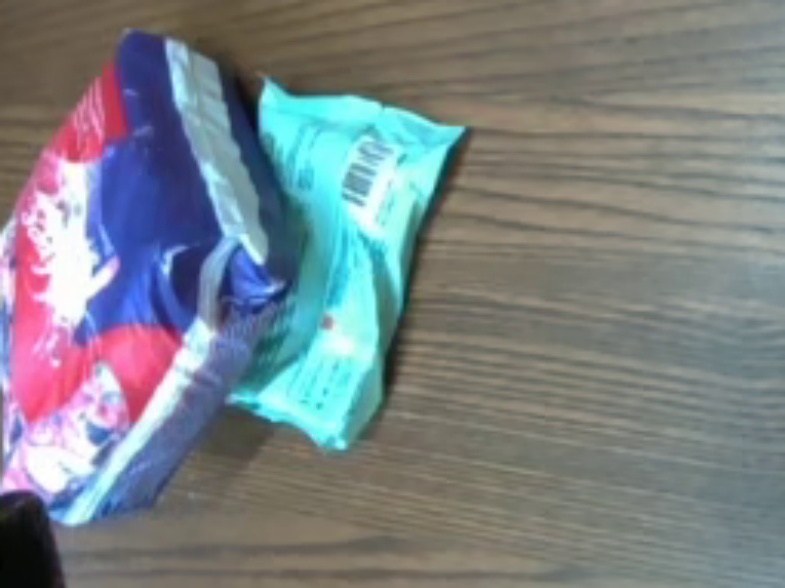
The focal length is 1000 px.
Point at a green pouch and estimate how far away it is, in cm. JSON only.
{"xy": [355, 152], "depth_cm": 36.1}
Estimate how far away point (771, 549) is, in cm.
32.1
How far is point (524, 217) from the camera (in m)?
0.355
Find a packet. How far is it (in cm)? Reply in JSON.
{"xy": [136, 269], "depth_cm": 32.6}
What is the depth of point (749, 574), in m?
0.323
